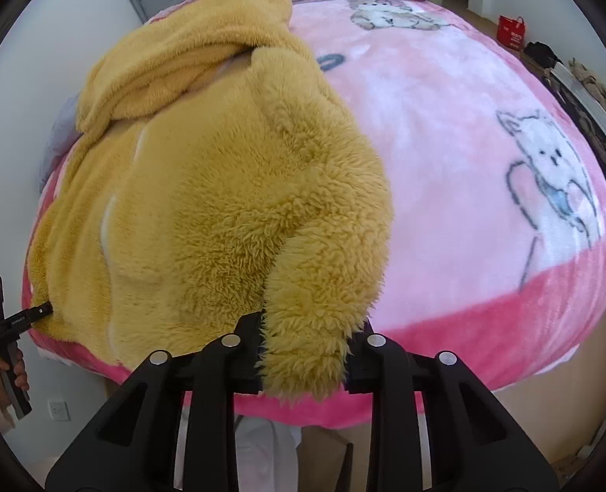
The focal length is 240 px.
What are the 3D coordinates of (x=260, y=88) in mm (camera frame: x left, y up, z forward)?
(32, 117, 149)

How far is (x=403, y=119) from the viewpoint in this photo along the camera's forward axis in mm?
178

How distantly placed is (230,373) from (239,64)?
33.1 centimetres

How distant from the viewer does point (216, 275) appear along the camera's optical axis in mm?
135

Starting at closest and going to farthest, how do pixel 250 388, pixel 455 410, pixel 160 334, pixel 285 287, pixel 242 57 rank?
pixel 455 410
pixel 250 388
pixel 285 287
pixel 160 334
pixel 242 57

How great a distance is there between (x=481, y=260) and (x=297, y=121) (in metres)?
0.152

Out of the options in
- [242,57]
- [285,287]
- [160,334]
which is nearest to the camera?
[285,287]

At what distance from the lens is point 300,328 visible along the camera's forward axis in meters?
0.082

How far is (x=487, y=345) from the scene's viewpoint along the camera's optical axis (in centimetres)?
11.3

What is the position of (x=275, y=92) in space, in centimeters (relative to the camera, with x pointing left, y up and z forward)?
(1.9, 10.5, 13.9)

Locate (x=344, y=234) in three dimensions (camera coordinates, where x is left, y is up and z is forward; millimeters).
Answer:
(-17, 5, 97)

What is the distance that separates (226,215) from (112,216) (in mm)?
169

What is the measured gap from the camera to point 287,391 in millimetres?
72

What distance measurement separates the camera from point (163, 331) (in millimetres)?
147

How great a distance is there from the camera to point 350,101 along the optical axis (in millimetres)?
197

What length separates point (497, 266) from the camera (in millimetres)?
127

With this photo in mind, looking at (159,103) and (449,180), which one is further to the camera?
(159,103)

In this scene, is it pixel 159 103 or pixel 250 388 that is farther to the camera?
pixel 159 103

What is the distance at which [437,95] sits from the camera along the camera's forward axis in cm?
18.0

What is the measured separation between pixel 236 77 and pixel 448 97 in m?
0.238

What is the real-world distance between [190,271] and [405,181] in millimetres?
161

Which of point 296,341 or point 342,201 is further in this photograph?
point 342,201

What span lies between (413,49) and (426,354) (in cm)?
35.0
